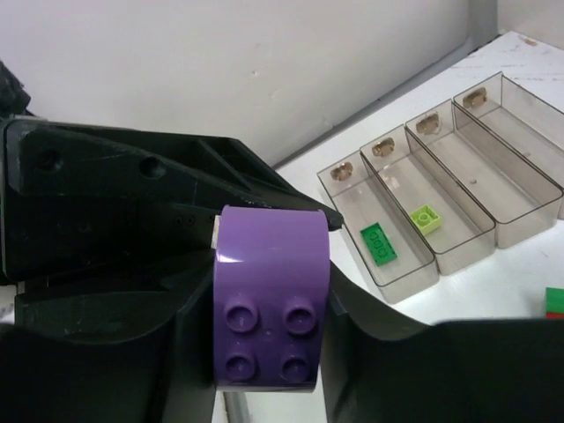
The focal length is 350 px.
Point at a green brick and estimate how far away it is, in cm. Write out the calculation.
Position in the image: (381, 248)
Opposite edges: (368, 226), (388, 262)
Span in pixels = sqrt((388 - 368)^2 + (262 - 226)^2) = 41 px
Actual span ≈ 6.2 cm
Depth = focal length * actual span / span in pixels = 350 * 6.2 / 41 = 52.9 cm
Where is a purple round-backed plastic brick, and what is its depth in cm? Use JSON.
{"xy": [270, 272], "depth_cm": 9.7}
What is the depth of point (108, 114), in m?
0.615
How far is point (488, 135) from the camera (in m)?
0.531
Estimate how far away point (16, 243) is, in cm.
12.6
